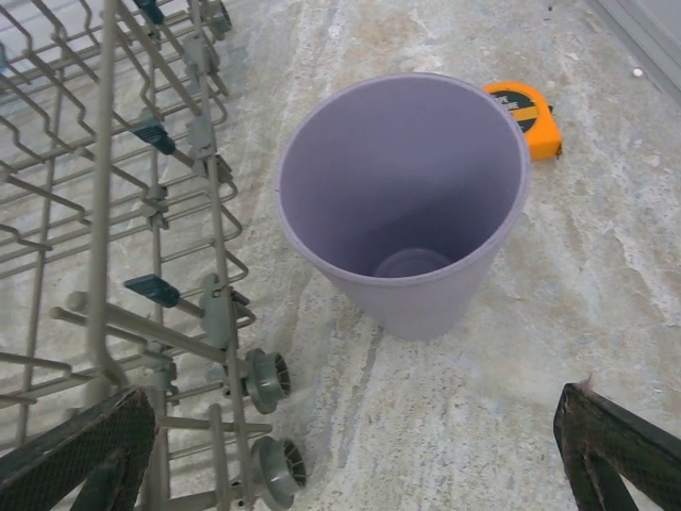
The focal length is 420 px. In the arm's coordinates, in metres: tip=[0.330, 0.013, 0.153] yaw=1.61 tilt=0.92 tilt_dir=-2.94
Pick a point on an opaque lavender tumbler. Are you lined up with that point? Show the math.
Opaque lavender tumbler: pixel (405, 170)
Where the gripper would land if it went straight down: (408, 436)
Gap right in the image ~ 0.012 m
Gap up in the image ~ 0.113 m
Image right, in the arm's axes = (cos(yaw), sin(yaw)) = (cos(1.61), sin(1.61)) = (-0.039, 0.999)
Image up, in the arm's axes = (-sin(yaw), cos(yaw)) = (-0.999, -0.039)
Move = gap right * image right + gap up * image up = 0.012 * (-0.039, 0.999) + 0.113 * (-0.999, -0.039) = (-0.113, 0.008) m
Target = tip + move = (0.330, 0.013) + (-0.113, 0.008) = (0.217, 0.021) m
Length of the move = sqrt((-0.113)**2 + 0.008**2) = 0.113 m
Lined up (within 0.02 m)? 0.113 >= 0.02, so no
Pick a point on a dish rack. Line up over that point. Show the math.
Dish rack: pixel (112, 101)
Where the gripper would land if it went straight down: (408, 436)
Gap right in the image ~ -0.081 m
Gap up in the image ~ 0.099 m
Image right, in the arm's axes = (cos(yaw), sin(yaw)) = (cos(1.61), sin(1.61)) = (-0.039, 0.999)
Image up, in the arm's axes = (-sin(yaw), cos(yaw)) = (-0.999, -0.039)
Move = gap right * image right + gap up * image up = -0.081 * (-0.039, 0.999) + 0.099 * (-0.999, -0.039) = (-0.096, -0.085) m
Target = tip + move = (0.330, 0.013) + (-0.096, -0.085) = (0.234, -0.072) m
Length of the move = sqrt((-0.096)**2 + (-0.085)**2) = 0.128 m
Lined up before the move (within 0.02 m)? 0.128 >= 0.02, so no
